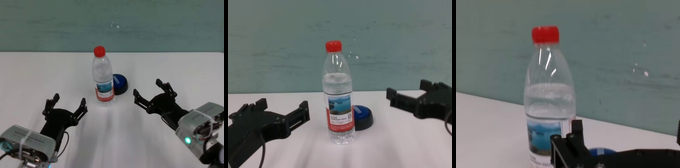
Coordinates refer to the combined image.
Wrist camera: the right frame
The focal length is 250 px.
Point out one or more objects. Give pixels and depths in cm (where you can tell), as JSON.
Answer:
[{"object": "button", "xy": [601, 152]}, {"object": "bottle", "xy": [549, 109], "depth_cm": 28.1}]

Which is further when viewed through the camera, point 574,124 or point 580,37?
point 580,37

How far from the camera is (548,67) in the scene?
28.5cm

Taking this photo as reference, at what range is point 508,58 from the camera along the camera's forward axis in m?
0.734

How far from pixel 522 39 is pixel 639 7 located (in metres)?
0.324

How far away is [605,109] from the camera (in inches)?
23.29

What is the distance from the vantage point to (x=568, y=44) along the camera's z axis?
0.610 m

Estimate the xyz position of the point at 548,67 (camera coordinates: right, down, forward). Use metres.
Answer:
(-0.022, -0.019, 0.285)

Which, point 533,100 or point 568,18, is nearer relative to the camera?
point 533,100

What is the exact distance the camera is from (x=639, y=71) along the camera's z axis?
0.527 meters

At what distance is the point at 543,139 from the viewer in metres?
0.288

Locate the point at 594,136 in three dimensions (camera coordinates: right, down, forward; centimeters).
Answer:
(5.6, 10.9, 52.1)

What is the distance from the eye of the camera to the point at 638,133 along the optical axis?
0.529 metres

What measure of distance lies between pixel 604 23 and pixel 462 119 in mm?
425

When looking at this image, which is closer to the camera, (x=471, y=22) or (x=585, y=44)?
(x=585, y=44)

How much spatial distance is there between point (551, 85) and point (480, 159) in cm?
25.2

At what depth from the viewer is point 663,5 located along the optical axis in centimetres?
47.4

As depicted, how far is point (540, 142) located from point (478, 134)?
0.310m
